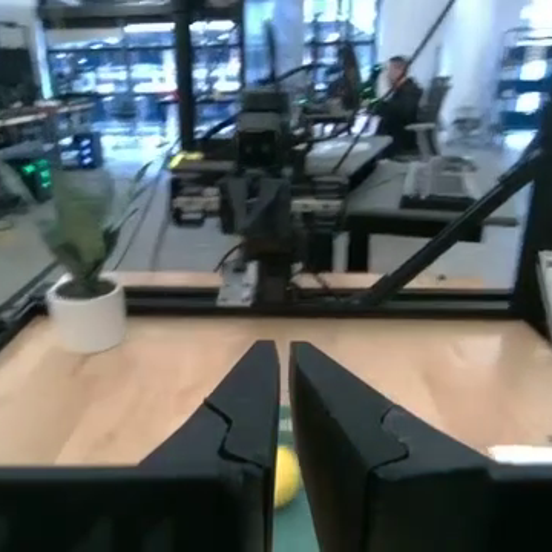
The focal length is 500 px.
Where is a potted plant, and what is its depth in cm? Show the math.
Location: (86, 296)
Endpoints: (74, 352), (94, 183)
Span in the image = √((94 - 74)² + (352 - 183)²) = 170 px
True span ≈ 21.7 cm
Distance from the camera = focal length × true span / span in the image = 500 × 21.7 / 170 = 63.8 cm
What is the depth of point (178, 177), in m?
0.526
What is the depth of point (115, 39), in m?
4.410
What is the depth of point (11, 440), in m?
0.486
